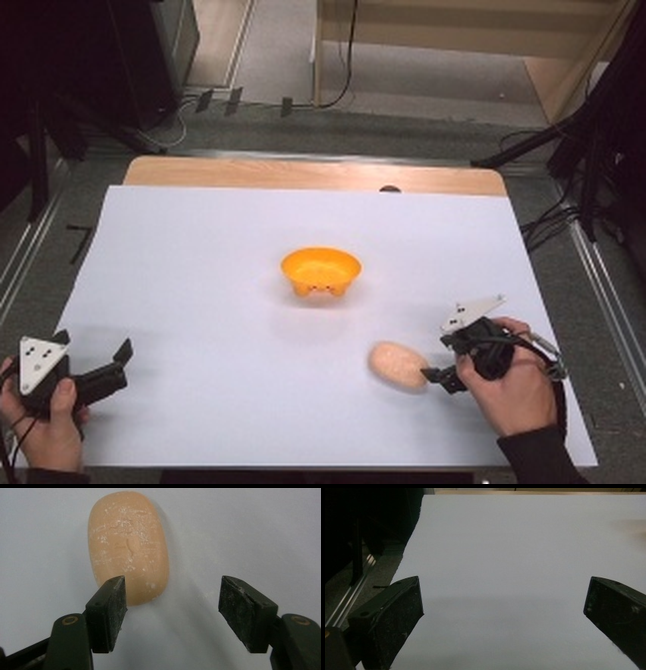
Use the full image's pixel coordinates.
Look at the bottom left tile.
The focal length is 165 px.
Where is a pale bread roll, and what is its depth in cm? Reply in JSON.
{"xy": [128, 545], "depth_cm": 11.4}
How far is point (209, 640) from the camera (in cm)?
12.4
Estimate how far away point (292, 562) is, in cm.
13.1
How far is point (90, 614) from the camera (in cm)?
6.5
